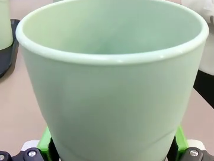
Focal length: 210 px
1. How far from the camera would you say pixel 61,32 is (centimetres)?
11.0 cm
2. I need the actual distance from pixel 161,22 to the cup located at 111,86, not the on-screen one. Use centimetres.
6.0 cm
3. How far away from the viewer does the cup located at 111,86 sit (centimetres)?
6.0 cm
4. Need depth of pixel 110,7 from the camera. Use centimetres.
11.5 cm
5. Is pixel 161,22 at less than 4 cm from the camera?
nope
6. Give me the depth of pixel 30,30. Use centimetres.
8.9 cm
